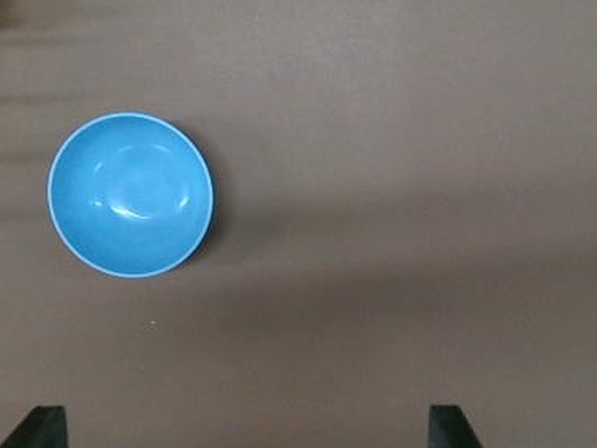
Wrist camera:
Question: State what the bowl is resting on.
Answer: The bowl is resting on a plain brownish-grey surface.

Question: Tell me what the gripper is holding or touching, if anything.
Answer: The gripper isn't holding anything; its fingers are apart with nothing between them.

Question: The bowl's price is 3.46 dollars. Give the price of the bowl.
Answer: 3.46 dollars

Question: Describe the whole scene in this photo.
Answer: A round, shiny blue bowl sits on a plain brownish-grey surface, towards the left of the view. Soft shadows stretch across the surface, and two dark gripper fingertips show at the bottom edge. The rest of the surface is almost bare.

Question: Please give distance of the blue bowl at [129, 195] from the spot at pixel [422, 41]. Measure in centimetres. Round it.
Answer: approx. 28cm

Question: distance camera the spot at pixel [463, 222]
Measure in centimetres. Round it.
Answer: approx. 54cm

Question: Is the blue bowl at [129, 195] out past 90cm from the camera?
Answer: no

